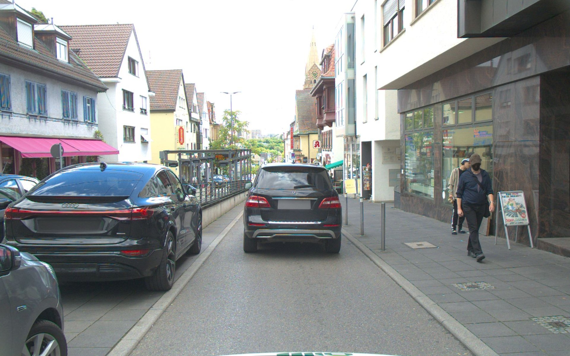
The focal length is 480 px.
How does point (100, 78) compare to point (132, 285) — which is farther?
point (100, 78)

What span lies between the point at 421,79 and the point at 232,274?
10388 millimetres

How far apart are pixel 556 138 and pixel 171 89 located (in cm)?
5344

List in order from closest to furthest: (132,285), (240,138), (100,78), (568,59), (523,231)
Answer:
(132,285) < (568,59) < (523,231) < (100,78) < (240,138)

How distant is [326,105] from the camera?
41.1m

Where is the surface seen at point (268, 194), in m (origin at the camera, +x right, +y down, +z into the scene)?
(-0.38, 0.33, 8.66)

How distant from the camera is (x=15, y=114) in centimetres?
2233

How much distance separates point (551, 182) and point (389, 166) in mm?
14795

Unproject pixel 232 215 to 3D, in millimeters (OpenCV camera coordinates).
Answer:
(-2120, 1424, 17824)

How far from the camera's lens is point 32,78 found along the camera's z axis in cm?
2406

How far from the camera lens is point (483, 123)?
1116 cm

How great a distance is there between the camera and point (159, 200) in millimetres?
6240

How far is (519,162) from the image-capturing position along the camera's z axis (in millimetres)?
9560

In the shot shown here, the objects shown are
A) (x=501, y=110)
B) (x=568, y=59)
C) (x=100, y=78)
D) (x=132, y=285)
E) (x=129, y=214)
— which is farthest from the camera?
(x=100, y=78)

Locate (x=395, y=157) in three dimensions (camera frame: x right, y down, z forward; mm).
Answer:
(5171, -802, 23496)

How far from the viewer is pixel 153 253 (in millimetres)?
5658

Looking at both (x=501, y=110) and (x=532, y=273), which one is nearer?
(x=532, y=273)

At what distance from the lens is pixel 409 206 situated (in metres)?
17.4

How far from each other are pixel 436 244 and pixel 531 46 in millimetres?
4028

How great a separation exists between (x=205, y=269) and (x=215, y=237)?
3.71 m

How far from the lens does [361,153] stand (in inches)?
1064

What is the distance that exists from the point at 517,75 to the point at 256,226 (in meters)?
5.79

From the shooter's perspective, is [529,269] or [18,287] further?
[529,269]
